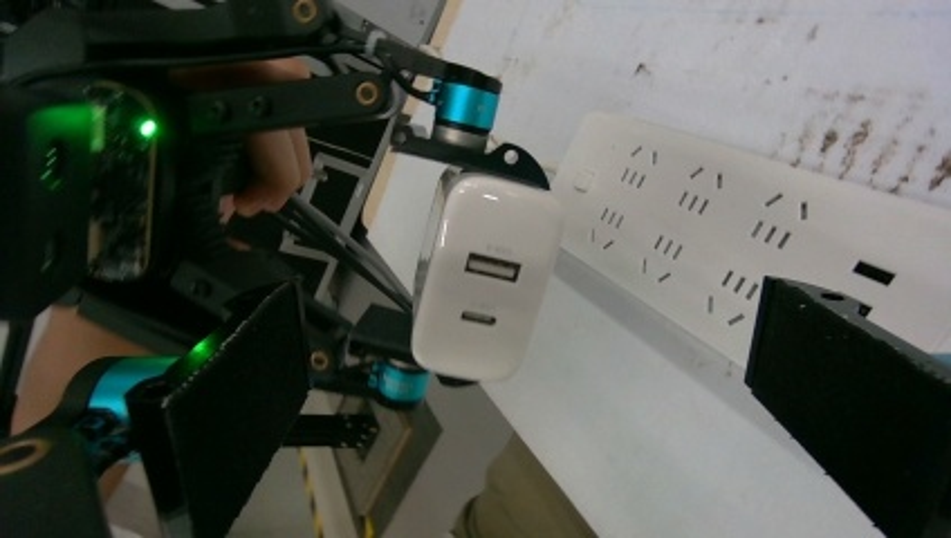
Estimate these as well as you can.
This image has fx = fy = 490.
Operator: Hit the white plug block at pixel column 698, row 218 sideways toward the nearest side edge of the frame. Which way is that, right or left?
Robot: right
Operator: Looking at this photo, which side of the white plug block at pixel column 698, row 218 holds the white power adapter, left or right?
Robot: left
